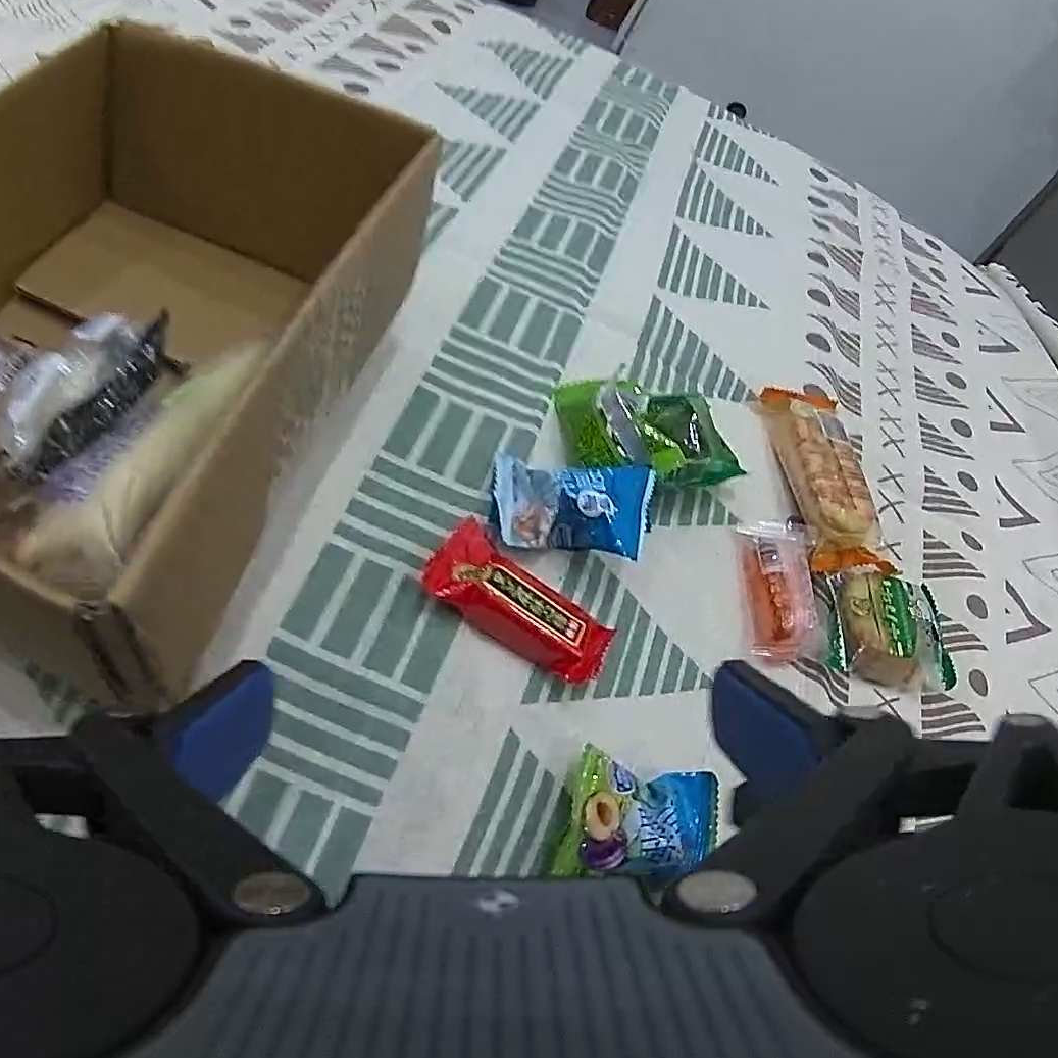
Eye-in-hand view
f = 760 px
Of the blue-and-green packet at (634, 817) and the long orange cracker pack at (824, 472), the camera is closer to the blue-and-green packet.
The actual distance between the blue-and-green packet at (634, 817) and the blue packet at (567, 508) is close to 108 mm.
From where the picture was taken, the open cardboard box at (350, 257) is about 194 mm away.
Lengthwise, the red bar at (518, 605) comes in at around 68 mm.
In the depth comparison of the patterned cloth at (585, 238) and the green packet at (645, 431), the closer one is the green packet.
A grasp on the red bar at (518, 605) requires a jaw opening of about 25 mm.
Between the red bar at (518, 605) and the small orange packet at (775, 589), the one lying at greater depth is the small orange packet.
